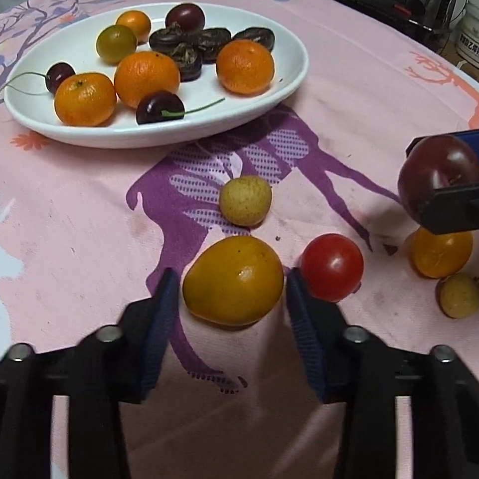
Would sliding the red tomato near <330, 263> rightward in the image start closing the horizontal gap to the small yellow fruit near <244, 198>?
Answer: no
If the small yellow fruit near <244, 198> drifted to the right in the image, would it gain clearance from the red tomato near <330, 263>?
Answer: no
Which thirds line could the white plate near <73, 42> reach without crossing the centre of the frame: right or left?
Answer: left
